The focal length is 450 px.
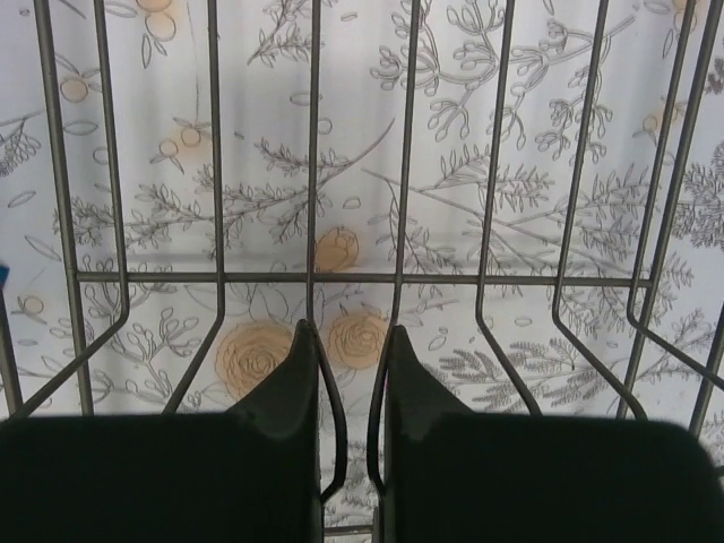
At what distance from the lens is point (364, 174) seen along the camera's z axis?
16.9 cm

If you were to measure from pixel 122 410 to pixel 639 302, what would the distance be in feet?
0.753

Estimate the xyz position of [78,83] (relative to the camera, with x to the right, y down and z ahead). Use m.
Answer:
(-0.096, -0.066, 0.149)

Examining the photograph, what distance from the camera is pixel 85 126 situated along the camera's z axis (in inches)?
6.01

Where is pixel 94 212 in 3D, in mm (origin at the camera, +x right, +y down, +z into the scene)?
(-98, -23, 161)

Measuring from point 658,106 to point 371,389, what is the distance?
6.52 inches

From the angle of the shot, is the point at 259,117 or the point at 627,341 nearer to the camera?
the point at 259,117

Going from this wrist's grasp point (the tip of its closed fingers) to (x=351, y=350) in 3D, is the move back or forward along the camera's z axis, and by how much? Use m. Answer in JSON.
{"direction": "forward", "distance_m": 0.039}

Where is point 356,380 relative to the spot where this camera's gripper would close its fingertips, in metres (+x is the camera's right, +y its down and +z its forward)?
(-0.001, 0.026, 0.043)

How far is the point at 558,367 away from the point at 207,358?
0.155 m

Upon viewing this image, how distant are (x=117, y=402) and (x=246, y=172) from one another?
108 millimetres

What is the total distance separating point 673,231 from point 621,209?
1.11 inches

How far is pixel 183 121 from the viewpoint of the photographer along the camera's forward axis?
0.156 meters

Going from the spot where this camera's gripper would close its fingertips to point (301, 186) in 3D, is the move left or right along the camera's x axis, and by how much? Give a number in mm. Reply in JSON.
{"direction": "left", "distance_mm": 22}

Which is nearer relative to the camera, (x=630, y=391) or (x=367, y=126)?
(x=367, y=126)

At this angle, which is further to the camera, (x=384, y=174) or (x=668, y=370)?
(x=668, y=370)

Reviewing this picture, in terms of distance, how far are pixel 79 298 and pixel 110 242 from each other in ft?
0.076

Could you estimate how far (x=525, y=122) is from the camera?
172 mm

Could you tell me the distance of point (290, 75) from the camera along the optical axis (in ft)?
0.514

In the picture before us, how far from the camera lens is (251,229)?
170mm

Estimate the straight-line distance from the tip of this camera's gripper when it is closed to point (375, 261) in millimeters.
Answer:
40

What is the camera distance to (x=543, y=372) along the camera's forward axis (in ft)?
0.667

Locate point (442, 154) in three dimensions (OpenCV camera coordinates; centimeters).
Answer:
(3.1, -4.7, 17.1)

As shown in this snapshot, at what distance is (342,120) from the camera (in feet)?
0.535

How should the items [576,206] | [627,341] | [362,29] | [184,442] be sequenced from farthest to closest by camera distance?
[627,341], [576,206], [362,29], [184,442]

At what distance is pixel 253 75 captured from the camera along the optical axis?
155mm

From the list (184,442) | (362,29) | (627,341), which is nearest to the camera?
(184,442)
